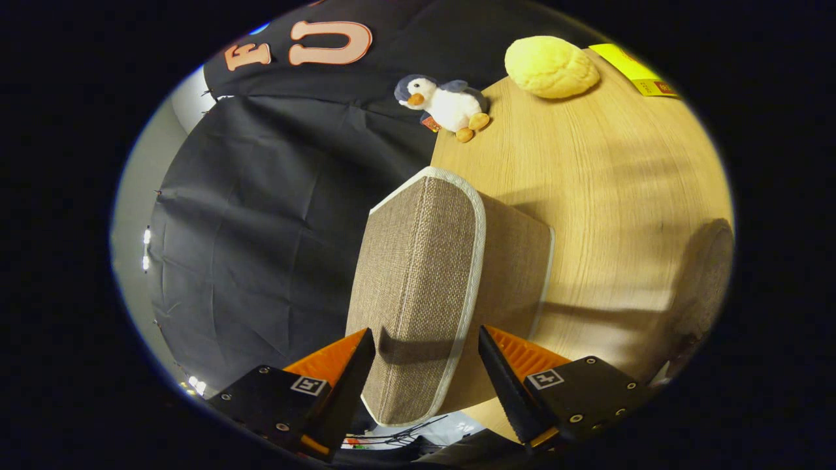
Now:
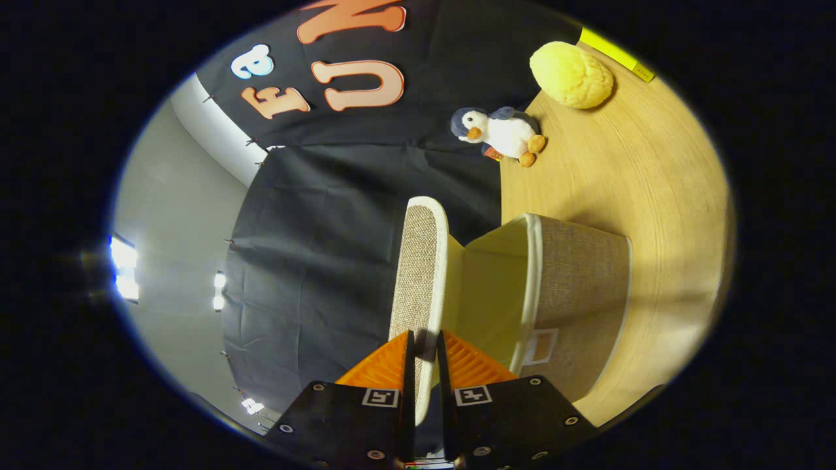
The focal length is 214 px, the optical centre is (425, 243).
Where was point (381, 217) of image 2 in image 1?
[304, 172]
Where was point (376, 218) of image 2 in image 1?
[299, 173]
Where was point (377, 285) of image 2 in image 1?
[287, 245]
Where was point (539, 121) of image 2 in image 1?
[492, 101]
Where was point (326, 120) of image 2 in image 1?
[280, 73]
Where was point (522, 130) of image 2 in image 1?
[469, 106]
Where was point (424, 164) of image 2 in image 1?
[362, 125]
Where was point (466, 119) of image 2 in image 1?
[413, 84]
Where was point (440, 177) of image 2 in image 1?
[375, 140]
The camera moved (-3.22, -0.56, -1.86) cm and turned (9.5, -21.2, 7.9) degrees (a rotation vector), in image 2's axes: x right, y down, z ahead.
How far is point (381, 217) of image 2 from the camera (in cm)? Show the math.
In image 1: (304, 172)
Lens distortion: too large to triangulate
Depth ≈ 95.6 cm
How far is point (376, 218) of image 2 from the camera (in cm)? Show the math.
In image 1: (299, 173)
Lens distortion: too large to triangulate
Depth ≈ 95.4 cm
